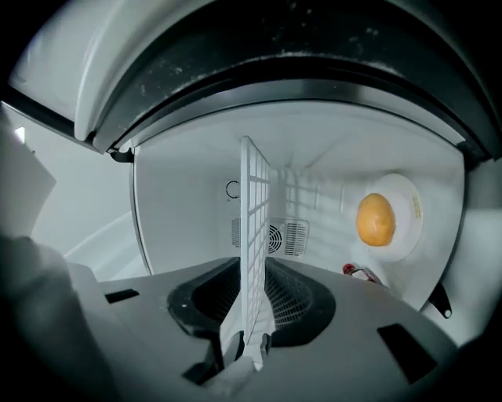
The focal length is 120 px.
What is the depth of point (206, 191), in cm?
28.6
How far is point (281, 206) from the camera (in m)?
0.302
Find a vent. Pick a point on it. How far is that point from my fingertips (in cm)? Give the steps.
Where the fingertips would meet: at (244, 255), depth ~ 10.7 cm
Vent: at (295, 231), depth ~ 30.1 cm
Forward = object depth - fingertip depth = 30.1 - 10.7 = 19.4 cm
Right of the fingertips ~ 12.5 cm
Down from the fingertips ~ 3.2 cm
Total distance = sqrt(forward**2 + right**2 + down**2) = sqrt(19.4**2 + 12.5**2 + 3.2**2) = 23.3 cm
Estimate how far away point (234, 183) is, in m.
0.325
